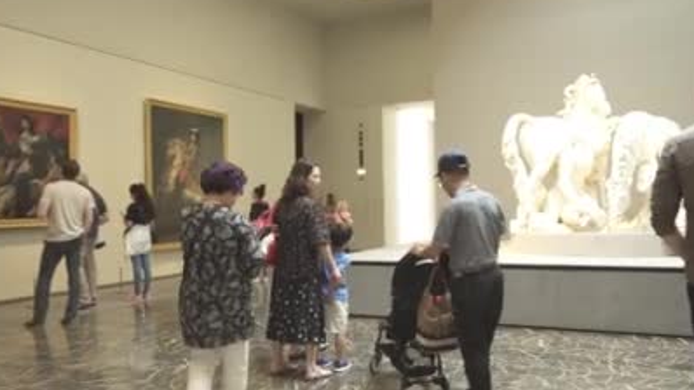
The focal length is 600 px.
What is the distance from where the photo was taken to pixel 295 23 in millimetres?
14671

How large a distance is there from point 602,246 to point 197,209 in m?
5.27

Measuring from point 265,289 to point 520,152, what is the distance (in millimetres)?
3807

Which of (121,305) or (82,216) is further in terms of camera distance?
(121,305)

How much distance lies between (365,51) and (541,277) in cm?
1051

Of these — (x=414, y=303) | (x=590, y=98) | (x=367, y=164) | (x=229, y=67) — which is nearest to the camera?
(x=414, y=303)

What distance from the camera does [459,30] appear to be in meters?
11.7

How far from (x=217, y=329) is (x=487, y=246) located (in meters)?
1.47

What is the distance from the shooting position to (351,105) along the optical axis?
600 inches

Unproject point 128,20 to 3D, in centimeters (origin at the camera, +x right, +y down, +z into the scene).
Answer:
(-363, -291, 1016)

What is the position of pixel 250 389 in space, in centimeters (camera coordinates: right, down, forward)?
(-65, 132, 400)

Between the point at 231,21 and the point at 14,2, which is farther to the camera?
the point at 231,21

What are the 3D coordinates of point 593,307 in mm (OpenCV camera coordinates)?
(2293, 1046, 5412)

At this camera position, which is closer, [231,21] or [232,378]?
[232,378]

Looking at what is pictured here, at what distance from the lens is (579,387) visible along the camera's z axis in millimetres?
3800

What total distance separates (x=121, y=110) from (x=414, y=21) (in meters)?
7.54

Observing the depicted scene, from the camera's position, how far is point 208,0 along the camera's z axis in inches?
472

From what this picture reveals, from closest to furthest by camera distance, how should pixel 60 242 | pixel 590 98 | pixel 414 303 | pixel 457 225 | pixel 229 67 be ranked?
pixel 457 225
pixel 414 303
pixel 60 242
pixel 590 98
pixel 229 67

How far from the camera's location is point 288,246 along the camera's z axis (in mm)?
4073

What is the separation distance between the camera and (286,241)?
4.07 meters

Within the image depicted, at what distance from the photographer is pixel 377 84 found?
14896 mm

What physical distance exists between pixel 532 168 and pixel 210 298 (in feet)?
18.7

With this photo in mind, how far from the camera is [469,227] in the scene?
3115 millimetres
